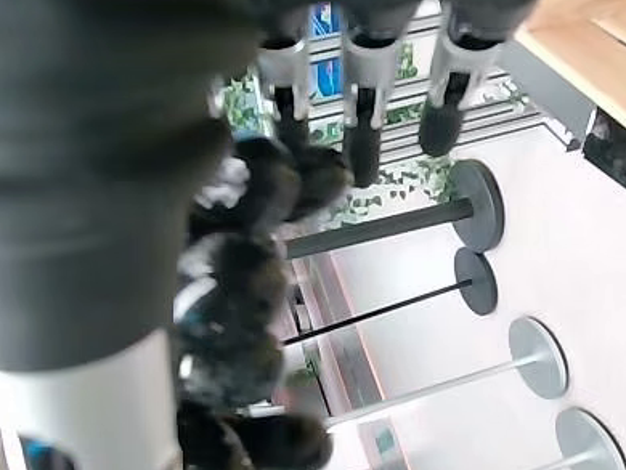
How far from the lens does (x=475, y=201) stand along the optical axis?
5.928 feet

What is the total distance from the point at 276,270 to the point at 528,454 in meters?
1.884

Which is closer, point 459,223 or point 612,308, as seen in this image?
point 612,308

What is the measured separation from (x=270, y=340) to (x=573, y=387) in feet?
5.107

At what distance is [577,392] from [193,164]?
5.342ft

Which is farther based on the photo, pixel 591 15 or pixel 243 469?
pixel 591 15

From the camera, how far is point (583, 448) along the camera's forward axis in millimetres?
1418

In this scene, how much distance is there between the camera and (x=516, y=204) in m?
1.592

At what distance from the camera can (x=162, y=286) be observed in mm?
66

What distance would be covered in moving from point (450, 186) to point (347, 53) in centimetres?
192.4

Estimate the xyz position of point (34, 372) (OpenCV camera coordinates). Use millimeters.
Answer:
(-36, 18, 63)

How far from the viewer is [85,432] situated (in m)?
0.069

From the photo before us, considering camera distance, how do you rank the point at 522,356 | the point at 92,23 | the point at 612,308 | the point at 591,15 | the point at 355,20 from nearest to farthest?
the point at 92,23 → the point at 355,20 → the point at 591,15 → the point at 612,308 → the point at 522,356

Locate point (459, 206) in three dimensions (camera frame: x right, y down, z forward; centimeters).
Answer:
(53.6, -10.1, 188.9)

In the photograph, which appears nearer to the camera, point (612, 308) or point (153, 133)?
point (153, 133)

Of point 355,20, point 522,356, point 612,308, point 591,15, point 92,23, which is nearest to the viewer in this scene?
point 92,23

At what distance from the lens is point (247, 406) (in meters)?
0.151

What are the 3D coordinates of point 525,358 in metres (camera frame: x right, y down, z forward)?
(0.687, 0.402, 1.635)

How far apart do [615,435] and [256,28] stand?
1.560 meters

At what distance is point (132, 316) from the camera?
6.4 centimetres

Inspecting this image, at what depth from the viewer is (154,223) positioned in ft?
0.195

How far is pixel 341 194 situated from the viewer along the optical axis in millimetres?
168

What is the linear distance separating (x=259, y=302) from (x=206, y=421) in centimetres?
4.2
